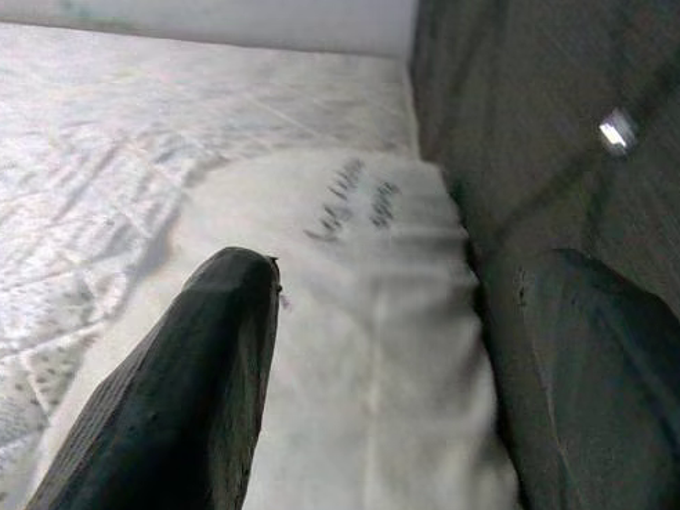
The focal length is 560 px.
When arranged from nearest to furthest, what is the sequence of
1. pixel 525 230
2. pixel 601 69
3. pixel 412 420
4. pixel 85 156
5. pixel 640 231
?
pixel 640 231, pixel 601 69, pixel 412 420, pixel 525 230, pixel 85 156

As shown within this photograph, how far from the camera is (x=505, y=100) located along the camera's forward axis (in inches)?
18.43

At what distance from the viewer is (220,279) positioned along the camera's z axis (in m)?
0.084

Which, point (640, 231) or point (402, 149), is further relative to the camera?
point (402, 149)

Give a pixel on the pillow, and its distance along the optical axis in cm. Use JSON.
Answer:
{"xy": [372, 319], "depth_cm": 39.2}

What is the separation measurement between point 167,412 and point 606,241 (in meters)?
0.256

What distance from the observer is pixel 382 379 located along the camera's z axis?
0.355 metres

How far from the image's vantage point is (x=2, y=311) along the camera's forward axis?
614 mm

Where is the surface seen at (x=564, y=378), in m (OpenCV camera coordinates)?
(0.036, 0.020, 0.089)

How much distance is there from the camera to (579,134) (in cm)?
30.9

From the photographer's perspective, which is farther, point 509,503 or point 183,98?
point 183,98

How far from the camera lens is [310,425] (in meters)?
0.324

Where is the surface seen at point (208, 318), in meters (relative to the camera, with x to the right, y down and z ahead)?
(-0.017, 0.008, 0.075)

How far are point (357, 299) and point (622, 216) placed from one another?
0.645ft

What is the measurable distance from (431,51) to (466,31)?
10.94 inches

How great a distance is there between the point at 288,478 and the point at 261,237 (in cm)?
20.9

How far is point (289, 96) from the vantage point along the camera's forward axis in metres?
1.105

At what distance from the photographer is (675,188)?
0.218 metres
